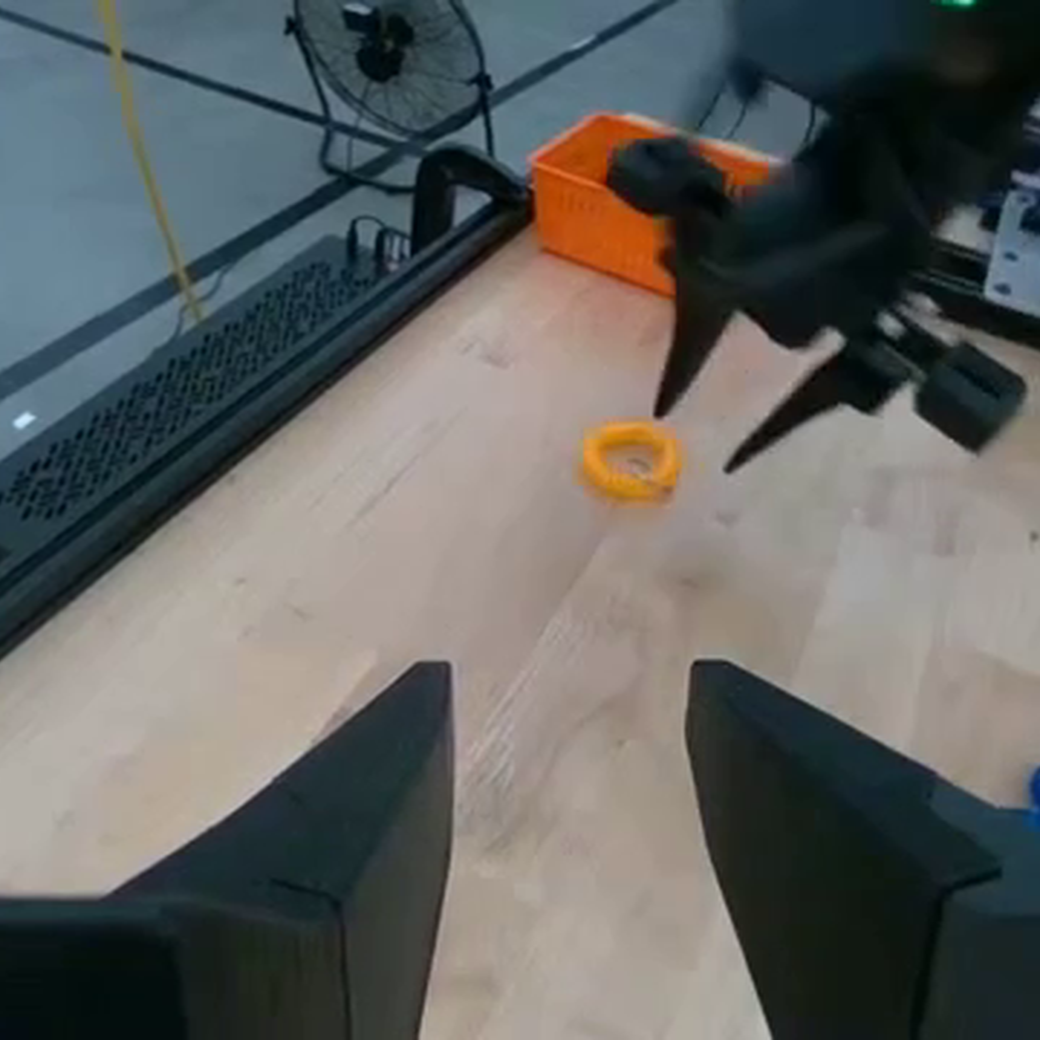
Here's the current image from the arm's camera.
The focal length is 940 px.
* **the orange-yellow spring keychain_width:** 0.05m
